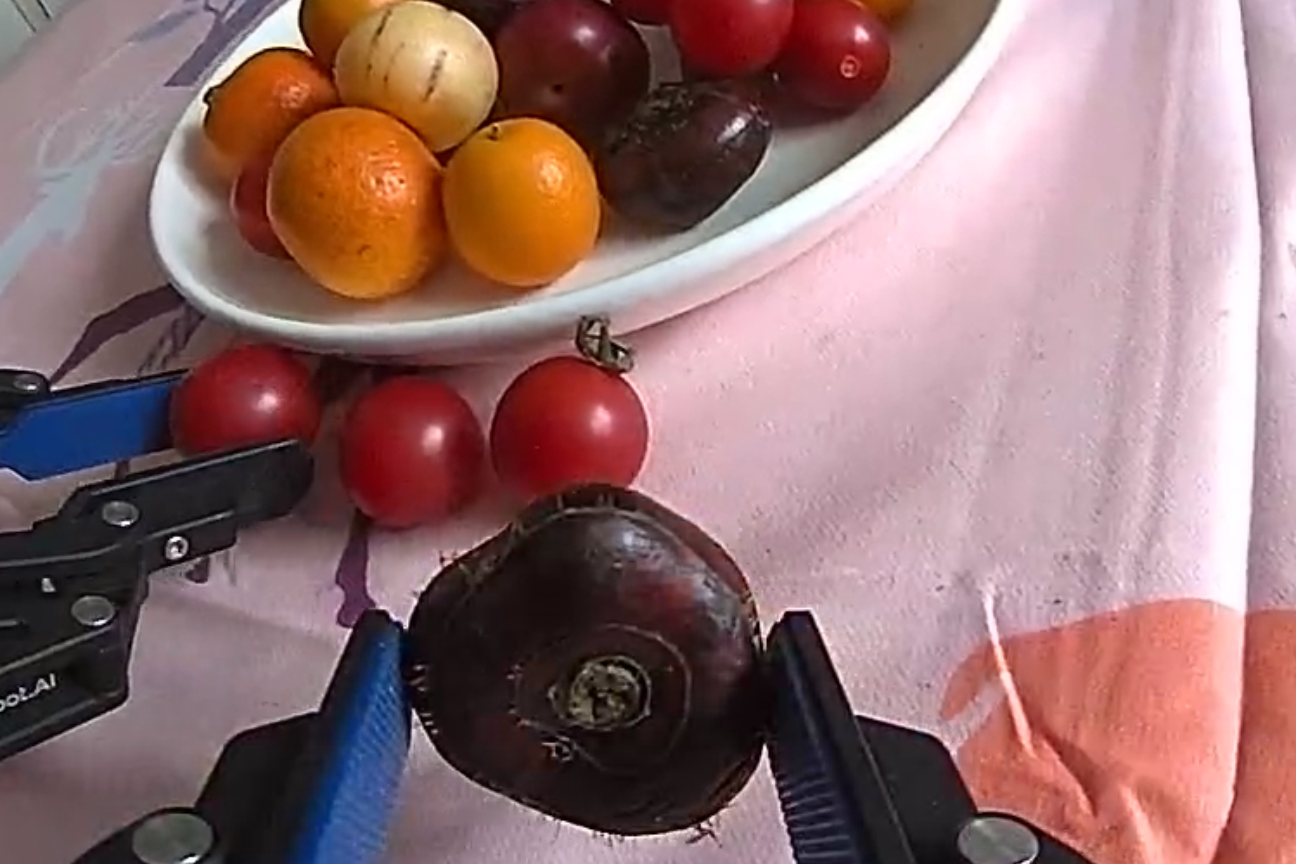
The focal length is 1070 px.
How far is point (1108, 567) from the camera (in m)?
0.159
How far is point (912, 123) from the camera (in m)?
0.199
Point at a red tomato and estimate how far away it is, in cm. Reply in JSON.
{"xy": [414, 452], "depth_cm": 20.7}
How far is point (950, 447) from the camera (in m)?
0.188
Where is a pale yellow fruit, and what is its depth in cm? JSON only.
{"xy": [414, 63], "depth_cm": 24.4}
